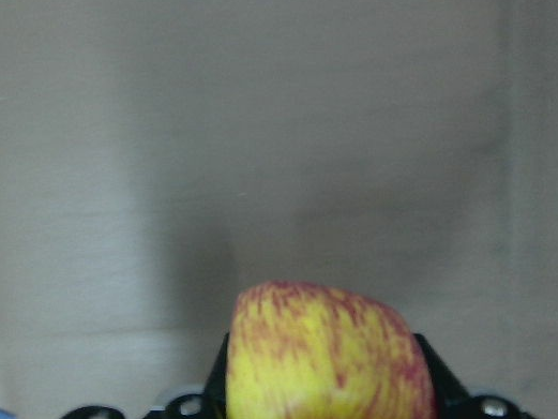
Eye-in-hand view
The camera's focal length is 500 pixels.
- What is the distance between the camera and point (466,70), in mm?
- approximately 210 mm
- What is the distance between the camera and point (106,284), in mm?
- approximately 249 mm
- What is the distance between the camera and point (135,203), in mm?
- approximately 238 mm
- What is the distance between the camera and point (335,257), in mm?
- approximately 234 mm
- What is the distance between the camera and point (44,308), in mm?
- approximately 255 mm
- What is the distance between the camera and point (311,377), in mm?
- approximately 108 mm
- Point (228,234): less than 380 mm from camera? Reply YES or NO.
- YES
